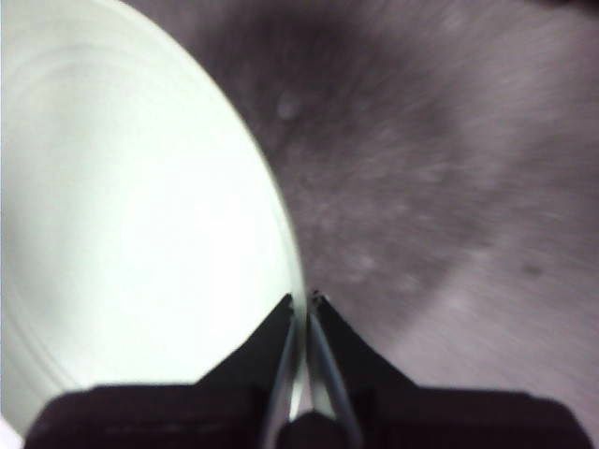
> Please verify whether the lens is less than 33 cm from the point at (570, 326). Reply YES or NO.
YES.
> Distance from camera to the point at (530, 76): does it exceed 50 cm? Reply YES or NO.
NO.
> By what amount is the point at (550, 85) deeper than the point at (291, 255)? Answer in cm. Leave out the unit.
5.7
> In this picture, how far from the camera is the point at (105, 267)? Answer in cm. Leave out the unit.
18.2
> What's the as-the-crow-flies distance from the point at (530, 76) to the point at (570, 326)? Answer in cm. Leave out the unit.
11.3
> Which is at a greater distance from the camera, the point at (315, 123) or the point at (92, 219)?
point at (315, 123)
> Find the real distance, not the image one, between the point at (291, 255) and the point at (92, 219). Answer in cm. Leave out the unit.
10.0
